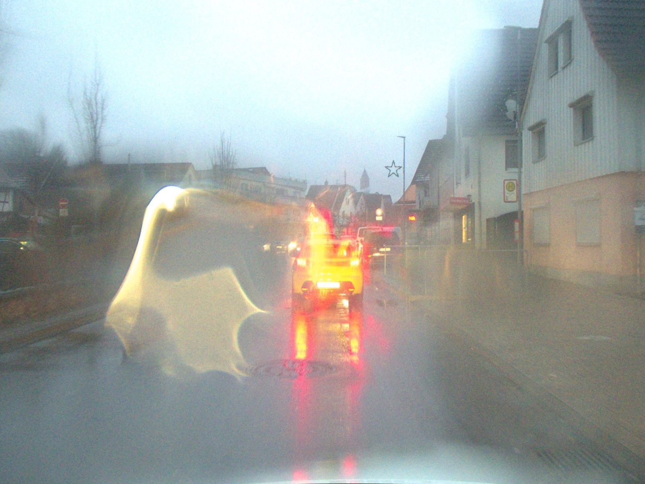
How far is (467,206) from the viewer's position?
102 ft

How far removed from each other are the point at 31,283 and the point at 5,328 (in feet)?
7.83

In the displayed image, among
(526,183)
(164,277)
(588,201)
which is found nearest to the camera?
(588,201)

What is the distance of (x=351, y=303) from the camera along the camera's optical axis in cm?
1467

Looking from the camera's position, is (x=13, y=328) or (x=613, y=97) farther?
(x=613, y=97)

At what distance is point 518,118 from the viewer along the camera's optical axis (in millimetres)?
23437

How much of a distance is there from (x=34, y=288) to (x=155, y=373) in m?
5.81

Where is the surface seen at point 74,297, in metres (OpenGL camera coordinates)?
(-5.01, -1.06, -13.38)

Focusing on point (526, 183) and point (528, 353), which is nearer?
point (528, 353)

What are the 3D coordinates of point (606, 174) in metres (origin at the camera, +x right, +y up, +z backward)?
(7.33, 1.66, -16.50)

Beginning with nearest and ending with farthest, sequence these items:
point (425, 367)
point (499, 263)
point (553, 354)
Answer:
1. point (425, 367)
2. point (553, 354)
3. point (499, 263)

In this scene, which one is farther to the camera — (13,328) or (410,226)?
(410,226)

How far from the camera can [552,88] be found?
20.4 m

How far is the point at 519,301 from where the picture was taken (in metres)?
14.5

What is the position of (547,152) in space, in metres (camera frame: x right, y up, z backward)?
(7.22, 2.74, -20.64)

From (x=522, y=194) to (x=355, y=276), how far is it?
34.4ft

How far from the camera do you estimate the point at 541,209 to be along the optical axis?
21702 mm

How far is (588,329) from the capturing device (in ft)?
33.3

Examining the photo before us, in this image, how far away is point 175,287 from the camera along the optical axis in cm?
1995

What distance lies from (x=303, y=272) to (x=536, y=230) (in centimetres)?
1101

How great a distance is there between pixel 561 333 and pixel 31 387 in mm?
7268

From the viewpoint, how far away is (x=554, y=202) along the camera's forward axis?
20341 mm

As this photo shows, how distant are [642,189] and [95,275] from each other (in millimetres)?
13359
